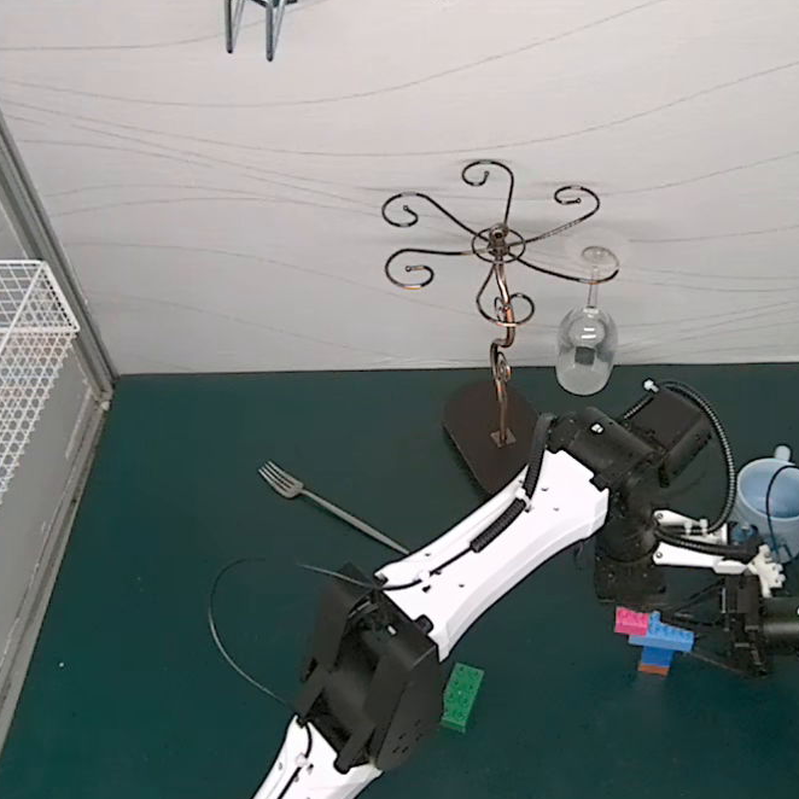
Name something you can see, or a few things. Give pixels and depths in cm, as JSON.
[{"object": "copper stand pole", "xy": [499, 250], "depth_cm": 91.6}, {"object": "silver metal fork", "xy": [281, 480], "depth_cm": 113.3}, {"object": "wine glass hanging", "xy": [588, 346], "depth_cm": 100.3}]
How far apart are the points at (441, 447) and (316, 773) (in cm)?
61.0
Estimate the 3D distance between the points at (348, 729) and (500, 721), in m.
0.343
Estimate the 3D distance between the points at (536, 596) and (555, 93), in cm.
55.9
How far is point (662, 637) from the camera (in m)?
0.907
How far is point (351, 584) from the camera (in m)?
0.589
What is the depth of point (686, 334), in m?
1.217
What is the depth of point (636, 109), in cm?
96.4
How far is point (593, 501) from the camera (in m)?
0.646
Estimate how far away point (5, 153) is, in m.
0.980
